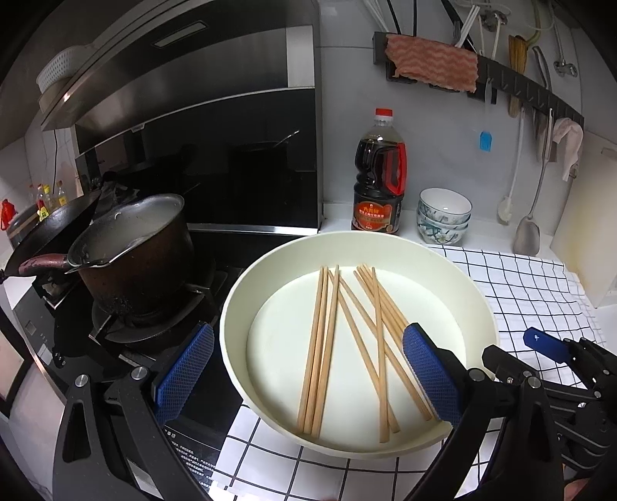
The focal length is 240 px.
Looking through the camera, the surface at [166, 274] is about 247 mm away.
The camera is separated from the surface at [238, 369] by 192 mm.
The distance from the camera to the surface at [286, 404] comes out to 191 mm.
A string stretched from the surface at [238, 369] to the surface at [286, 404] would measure 56 mm.
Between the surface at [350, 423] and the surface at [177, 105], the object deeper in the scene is the surface at [177, 105].
